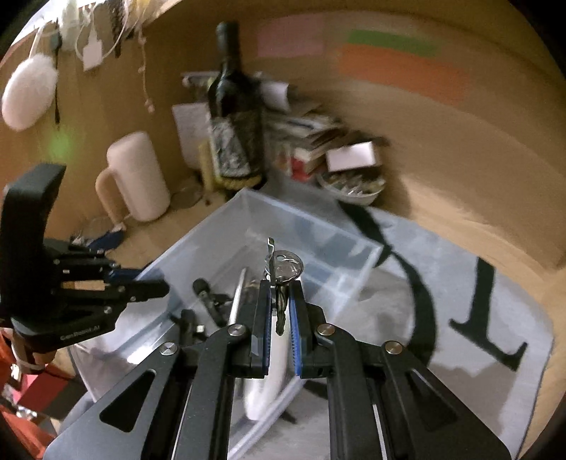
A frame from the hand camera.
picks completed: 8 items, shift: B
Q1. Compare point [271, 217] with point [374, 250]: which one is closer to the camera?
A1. point [374, 250]

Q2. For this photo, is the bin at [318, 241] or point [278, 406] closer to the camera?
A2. point [278, 406]

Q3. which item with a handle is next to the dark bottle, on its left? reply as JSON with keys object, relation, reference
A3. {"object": "white mug", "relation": "next to", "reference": "dark bottle"}

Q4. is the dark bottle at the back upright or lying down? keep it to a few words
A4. standing upright

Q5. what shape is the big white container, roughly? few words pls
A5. rectangular, open-topped box

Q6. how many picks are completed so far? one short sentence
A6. 8 items have been picked so far.

